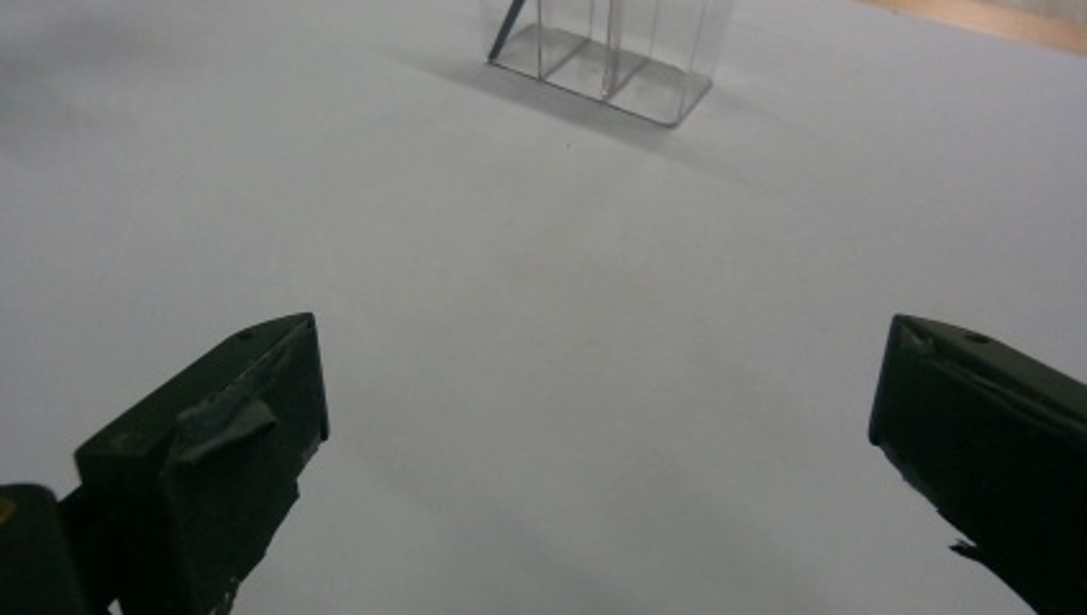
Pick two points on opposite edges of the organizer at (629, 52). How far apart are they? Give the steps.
True size ≈ 12.9 cm
Edge pixels: (490, 62), (716, 62)
Size in pixels = 716 - 490 = 226 px
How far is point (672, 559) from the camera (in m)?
0.171
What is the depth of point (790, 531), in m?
0.175
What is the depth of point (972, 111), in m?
0.307
